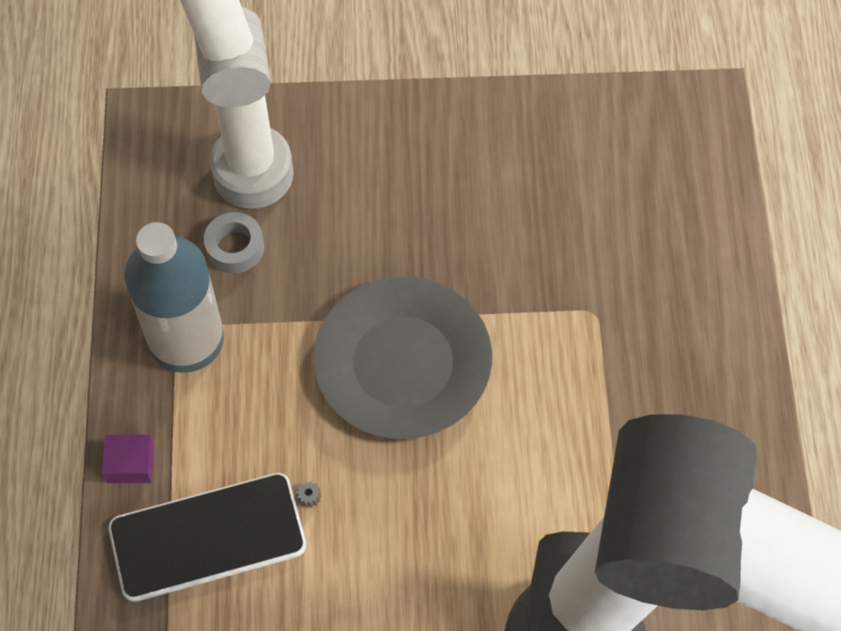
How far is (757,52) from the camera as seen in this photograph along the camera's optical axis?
2.42 metres

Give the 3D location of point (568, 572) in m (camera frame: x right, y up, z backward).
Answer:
(0.103, -0.178, -1.116)

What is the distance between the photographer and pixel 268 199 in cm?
147.4

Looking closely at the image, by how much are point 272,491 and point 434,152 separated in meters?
0.37

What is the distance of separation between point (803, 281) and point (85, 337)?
998 millimetres

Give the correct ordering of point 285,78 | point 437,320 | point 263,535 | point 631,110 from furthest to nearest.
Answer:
point 285,78
point 631,110
point 437,320
point 263,535

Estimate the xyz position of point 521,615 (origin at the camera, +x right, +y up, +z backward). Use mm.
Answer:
(80, -238, -1279)

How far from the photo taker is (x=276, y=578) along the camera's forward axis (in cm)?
133.0

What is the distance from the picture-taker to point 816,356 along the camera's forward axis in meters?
2.20

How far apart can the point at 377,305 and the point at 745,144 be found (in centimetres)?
38.5

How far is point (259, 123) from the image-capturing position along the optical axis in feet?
4.58

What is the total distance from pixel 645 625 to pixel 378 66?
4.225ft

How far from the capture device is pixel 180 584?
1319 millimetres

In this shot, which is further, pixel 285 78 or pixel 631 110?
pixel 285 78

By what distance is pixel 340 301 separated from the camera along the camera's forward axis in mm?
1425

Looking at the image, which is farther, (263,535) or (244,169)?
(244,169)

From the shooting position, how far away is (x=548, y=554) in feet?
3.92
